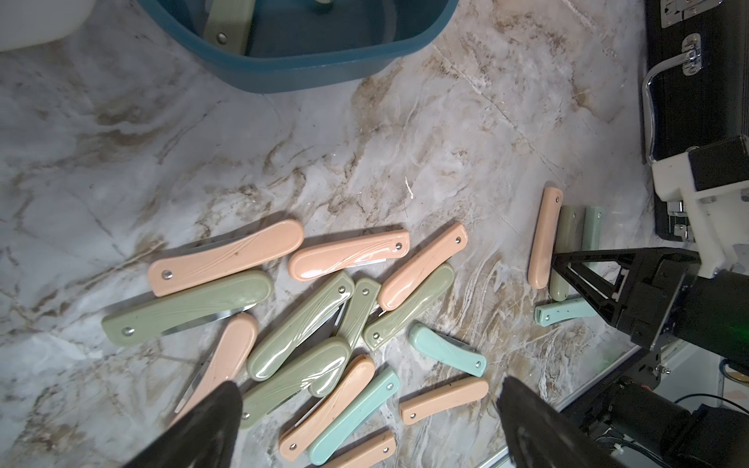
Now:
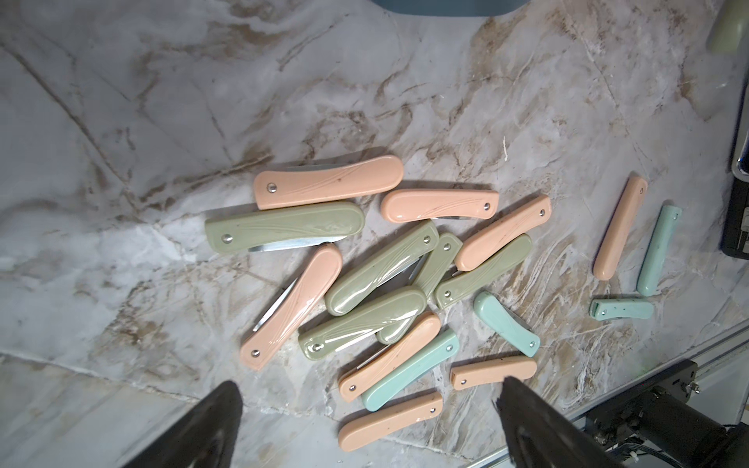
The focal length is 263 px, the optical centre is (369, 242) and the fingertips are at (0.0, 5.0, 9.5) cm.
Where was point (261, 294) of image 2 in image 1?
[179, 374]
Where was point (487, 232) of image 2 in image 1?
[405, 269]
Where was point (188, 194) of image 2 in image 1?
[83, 295]
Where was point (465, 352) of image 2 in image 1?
[411, 385]
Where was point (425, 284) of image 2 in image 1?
[349, 331]
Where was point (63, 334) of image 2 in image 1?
out of view
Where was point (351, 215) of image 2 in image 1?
[256, 283]
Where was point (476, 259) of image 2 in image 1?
[399, 296]
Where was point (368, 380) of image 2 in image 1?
[309, 436]
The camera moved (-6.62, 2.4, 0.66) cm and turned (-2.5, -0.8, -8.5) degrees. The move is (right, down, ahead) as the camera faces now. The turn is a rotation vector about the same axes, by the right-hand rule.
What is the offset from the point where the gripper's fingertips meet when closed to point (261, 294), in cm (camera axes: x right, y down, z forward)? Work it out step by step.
Match in image 1: (179, 374)
Lens distortion: small
With the camera's turn undone = (179, 374) rotated by (2.5, 0.8, 8.5) degrees = (172, 331)
Parallax in x = 172 - 261 = -89 px
Pixels from centre = 172 - 369 = -197 px
Depth = (focal length * move right - pixels from centre * move ahead) / parallax = (263 * (-6.62) - (-197) * 0.66) / (-89) = (-1741.06 - (-130.02)) / (-89) = -1611.04 / (-89) = 18.1 cm
Right of the camera ~ -7.5 cm
Down from the camera ~ 3.3 cm
From the fingertips = (right, down, depth) - fingertips = (-7.5, 3.3, 18.1) - (0.0, 5.0, 9.5) = (-7.5, -1.7, 8.6) cm
Would the fingertips close on that exact spot? no
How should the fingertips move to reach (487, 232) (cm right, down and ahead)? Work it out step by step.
Match in image 1: (405, 269)
Lens distortion: small
With the camera's turn undone = (405, 269) rotated by (2.5, 0.8, 8.5) degrees = (405, 263)
Parallax in x = 405 - 487 = -82 px
Pixels from centre = 405 - 369 = 36 px
Depth = (focal length * move right - pixels from centre * move ahead) / parallax = (263 * (-6.62) - 36 * 0.66) / (-82) = (-1741.06 - 23.76) / (-82) = -1764.82 / (-82) = 21.5 cm
Right of the camera = (x - centre x) * depth / focal length = (487 - 369) * 21.5 / 263 = 9.6 cm
Down from the camera = (y - centre y) * depth / focal length = (232 - 242) * 21.5 / 263 = -0.8 cm
From the fingertips = (right, down, depth) - fingertips = (9.6, -0.8, 21.5) - (0.0, 5.0, 9.5) = (9.6, -5.8, 12.0) cm
Would the fingertips close on that exact spot? no
